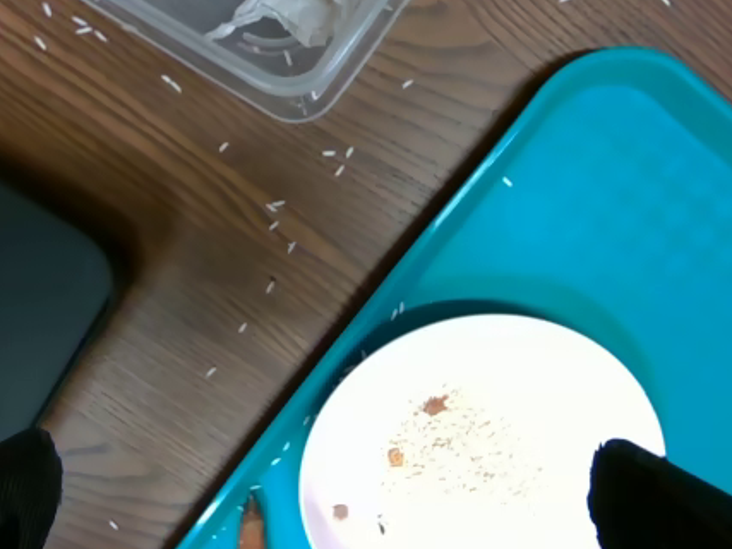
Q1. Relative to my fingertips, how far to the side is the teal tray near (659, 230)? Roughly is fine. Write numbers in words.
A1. Right seventeen centimetres

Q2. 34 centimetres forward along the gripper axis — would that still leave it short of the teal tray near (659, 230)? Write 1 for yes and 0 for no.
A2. 0

